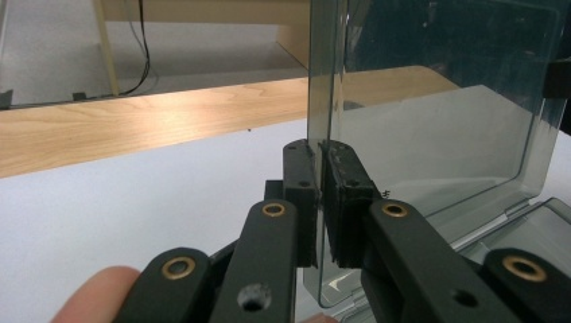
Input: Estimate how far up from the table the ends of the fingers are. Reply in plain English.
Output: The drop is 8 centimeters.
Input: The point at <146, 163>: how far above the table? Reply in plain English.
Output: It's 0 centimeters up.
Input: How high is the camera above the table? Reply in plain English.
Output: The camera is at 16 centimeters.
